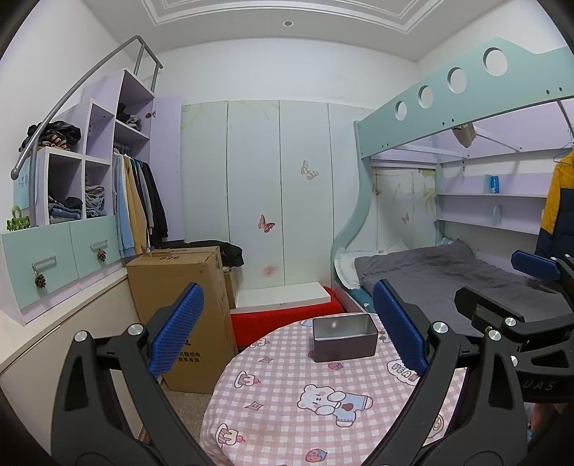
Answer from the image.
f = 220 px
Which is nearest the camera out of the spot at pixel column 298, row 183 and the spot at pixel column 142, row 315? Tell me briefly. Answer: I'd say the spot at pixel column 142, row 315.
Work out how far the spot at pixel column 309, row 118 is from the spot at pixel column 287, row 212. Round it. Tell me briefly. Answer: Around 0.8 meters.
Give me the range from the camera to the spot at pixel column 388, row 180. Round it. Tell me briefly. Answer: That's 1.7 meters.
Distance of the spot at pixel column 255, row 319 from the lens? Round it. Tell me briefly. Answer: Around 1.3 meters.
Where along the depth axis is the spot at pixel column 287, row 212, counting from the camera? Round it. Tell me briefly. Answer: 1.6 meters or so.
From this vantage point, how far off is the spot at pixel column 270, row 279? Round it. Tell me briefly. Answer: Close to 1.7 meters.
